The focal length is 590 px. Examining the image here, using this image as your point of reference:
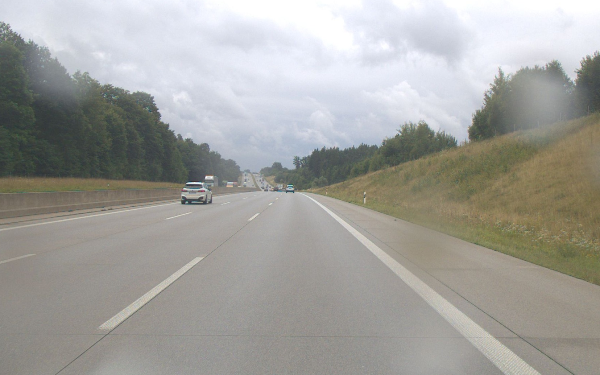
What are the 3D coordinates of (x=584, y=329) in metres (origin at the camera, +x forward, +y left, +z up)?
(6.29, -3.09, -1.46)

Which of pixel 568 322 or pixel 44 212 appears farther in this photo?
pixel 44 212

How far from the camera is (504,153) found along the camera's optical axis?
1764 inches

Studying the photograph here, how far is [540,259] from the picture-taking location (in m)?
11.9

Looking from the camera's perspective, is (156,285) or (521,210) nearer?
(156,285)

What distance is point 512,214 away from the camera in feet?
83.5

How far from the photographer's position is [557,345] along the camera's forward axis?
5.57 meters

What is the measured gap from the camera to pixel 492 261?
11782mm

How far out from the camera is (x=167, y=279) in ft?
30.4

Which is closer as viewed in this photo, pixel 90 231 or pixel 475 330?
pixel 475 330

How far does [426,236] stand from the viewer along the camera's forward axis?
57.7ft

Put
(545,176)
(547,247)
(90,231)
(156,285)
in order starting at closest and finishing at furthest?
(156,285) < (547,247) < (90,231) < (545,176)

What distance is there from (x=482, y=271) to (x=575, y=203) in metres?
13.5

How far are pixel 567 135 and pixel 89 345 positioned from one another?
4208 centimetres

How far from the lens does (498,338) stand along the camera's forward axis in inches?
230

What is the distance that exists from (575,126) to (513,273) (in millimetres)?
38159

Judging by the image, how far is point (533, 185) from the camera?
29619 mm

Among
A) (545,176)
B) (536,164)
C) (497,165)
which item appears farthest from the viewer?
(497,165)

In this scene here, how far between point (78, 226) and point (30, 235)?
3.97m

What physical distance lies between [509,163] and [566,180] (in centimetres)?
1460

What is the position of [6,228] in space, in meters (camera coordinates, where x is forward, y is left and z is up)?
(18.82, 9.29, -1.24)

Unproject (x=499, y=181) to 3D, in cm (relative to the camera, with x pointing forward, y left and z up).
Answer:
(3576, -1226, 35)

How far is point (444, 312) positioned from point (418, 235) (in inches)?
426
